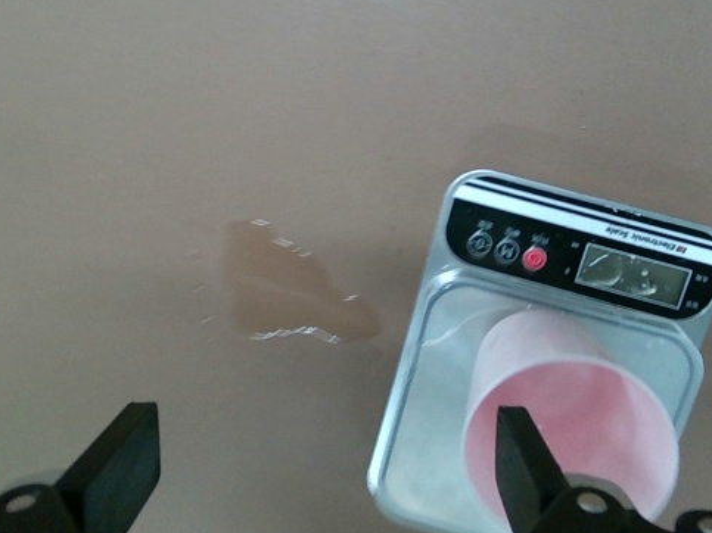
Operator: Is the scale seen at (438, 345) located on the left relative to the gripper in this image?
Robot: nope
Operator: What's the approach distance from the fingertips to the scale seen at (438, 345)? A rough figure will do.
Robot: 13 centimetres
